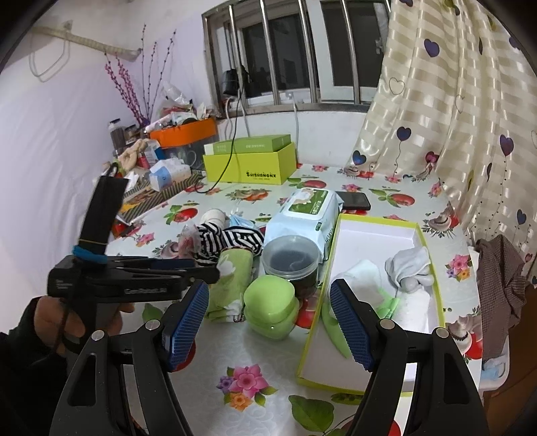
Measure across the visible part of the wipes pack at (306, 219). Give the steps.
Real size ≈ 9.1 cm
Edges: (278, 212), (334, 227)
Size in the image = √((334 − 278)² + (227 − 212)²) = 58 px
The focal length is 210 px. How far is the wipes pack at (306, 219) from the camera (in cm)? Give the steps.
Depth = focal length × real size ÷ size in the image = 210 × 9.1 ÷ 58 = 32.9 cm
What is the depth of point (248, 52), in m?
0.654
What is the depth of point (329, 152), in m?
0.632
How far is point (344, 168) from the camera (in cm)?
62.8
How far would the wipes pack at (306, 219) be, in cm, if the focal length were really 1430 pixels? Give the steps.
Depth = focal length × real size ÷ size in the image = 1430 × 9.1 ÷ 58 = 224.4 cm
